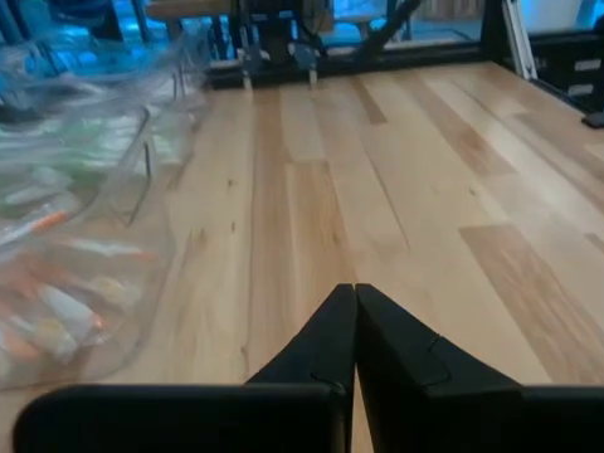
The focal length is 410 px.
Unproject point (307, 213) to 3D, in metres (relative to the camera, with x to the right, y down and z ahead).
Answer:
(0.006, -0.012, 0.363)

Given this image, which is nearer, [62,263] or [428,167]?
[62,263]

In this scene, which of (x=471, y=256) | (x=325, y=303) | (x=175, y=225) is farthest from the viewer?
(x=175, y=225)

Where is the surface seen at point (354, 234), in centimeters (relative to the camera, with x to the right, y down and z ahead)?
(4.3, 0.7, 33.0)

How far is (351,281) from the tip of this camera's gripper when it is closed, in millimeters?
181

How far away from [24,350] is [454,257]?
290 mm

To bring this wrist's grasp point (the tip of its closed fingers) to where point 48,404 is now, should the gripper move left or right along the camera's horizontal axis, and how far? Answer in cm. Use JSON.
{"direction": "left", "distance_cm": 3.7}

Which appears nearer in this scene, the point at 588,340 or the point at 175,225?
the point at 588,340

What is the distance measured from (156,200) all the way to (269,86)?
346 millimetres

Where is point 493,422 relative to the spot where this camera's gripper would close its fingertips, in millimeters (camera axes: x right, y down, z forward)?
(3, -1, -70)

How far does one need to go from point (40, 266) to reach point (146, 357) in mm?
117

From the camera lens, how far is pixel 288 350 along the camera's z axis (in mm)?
68

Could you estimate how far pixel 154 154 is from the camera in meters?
0.435

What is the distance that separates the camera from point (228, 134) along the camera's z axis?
52.5 cm

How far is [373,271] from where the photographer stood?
294 millimetres

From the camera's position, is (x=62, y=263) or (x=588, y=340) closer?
(x=588, y=340)

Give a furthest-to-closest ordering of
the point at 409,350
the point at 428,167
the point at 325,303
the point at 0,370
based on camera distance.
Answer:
1. the point at 428,167
2. the point at 0,370
3. the point at 325,303
4. the point at 409,350

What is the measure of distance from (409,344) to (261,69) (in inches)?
26.20

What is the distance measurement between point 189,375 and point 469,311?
176 mm

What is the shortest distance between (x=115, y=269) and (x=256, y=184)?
155 millimetres

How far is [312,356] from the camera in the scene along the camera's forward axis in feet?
0.214

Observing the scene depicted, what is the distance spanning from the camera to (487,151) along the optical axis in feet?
1.379

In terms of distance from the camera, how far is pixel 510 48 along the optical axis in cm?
63.7

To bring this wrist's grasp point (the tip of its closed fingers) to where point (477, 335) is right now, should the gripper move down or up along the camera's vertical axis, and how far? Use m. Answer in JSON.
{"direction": "down", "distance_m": 0.045}

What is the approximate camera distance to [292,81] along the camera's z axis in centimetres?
67.7

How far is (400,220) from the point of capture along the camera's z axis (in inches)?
13.36

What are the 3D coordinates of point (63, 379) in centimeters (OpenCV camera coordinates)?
(-14.0, 9.0, 24.5)
